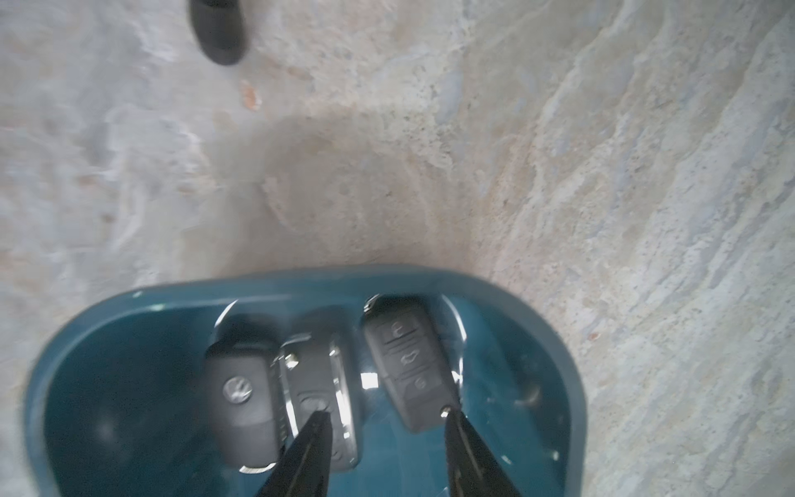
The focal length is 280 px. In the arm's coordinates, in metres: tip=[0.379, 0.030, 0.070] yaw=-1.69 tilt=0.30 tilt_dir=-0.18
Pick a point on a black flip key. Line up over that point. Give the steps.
Black flip key: at (401, 337)
Going straight down, the gripper lands at: (385, 364)
Error right in the picture ≈ 0.008 m
Error up in the picture ≈ 0.013 m
Picture right, in the arm's axes = (cos(yaw), sin(yaw)) = (cos(-1.69), sin(-1.69)) = (-0.119, -0.993)
Picture up, in the arm's axes = (-sin(yaw), cos(yaw)) = (0.993, -0.119)
Move = error right × picture right + error up × picture up = 0.008 × (-0.119, -0.993) + 0.013 × (0.993, -0.119) = (0.012, -0.009) m
New position = tip + move = (0.379, 0.030) + (0.012, -0.009) = (0.391, 0.021) m
Length of the move = √(0.012² + (-0.009)²) = 0.015 m
Lined up to begin with (within 0.02 m)? 0.015 < 0.02, so yes
